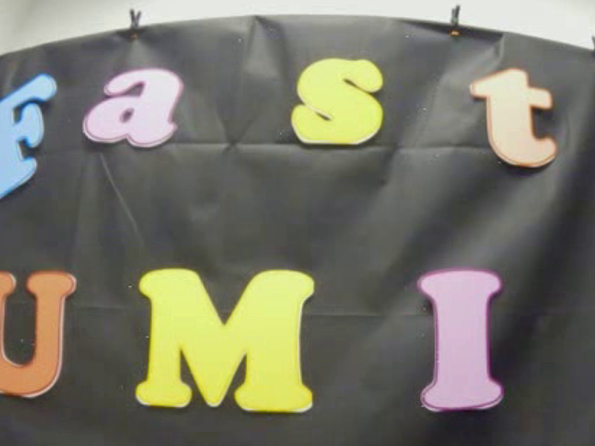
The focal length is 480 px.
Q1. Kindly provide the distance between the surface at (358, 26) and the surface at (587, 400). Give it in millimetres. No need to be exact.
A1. About 1075 mm

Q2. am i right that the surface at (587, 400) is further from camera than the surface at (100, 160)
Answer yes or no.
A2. No

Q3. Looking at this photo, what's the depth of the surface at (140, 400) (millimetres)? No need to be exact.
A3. About 815 mm

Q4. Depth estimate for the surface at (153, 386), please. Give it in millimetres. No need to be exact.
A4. About 825 mm

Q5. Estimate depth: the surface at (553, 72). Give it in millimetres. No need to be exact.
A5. About 958 mm

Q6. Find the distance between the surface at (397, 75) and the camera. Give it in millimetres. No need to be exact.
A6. About 992 mm

